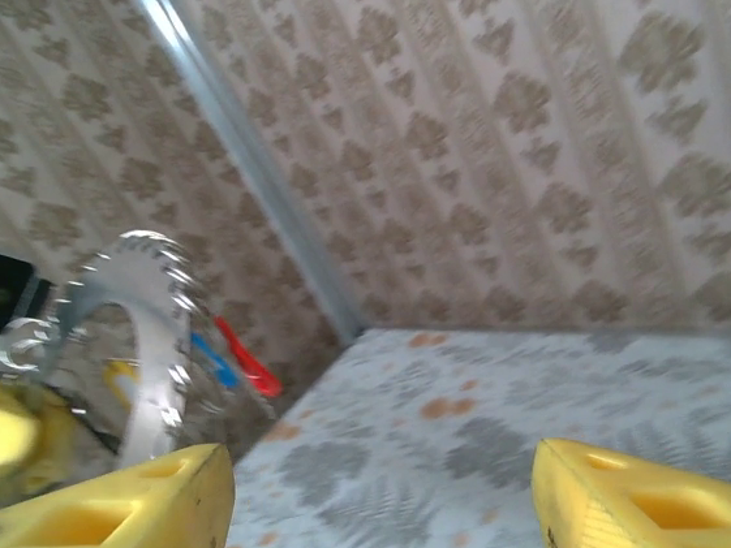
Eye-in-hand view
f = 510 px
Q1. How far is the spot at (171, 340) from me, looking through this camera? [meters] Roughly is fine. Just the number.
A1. 0.15

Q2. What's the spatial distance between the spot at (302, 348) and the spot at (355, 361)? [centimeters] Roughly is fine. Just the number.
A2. 13

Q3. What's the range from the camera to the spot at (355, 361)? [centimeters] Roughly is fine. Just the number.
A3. 87

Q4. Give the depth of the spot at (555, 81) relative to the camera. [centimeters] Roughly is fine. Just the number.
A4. 52

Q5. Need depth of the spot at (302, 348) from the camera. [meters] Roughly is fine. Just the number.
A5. 0.96

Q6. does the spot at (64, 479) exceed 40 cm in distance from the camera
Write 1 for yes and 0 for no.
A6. 0

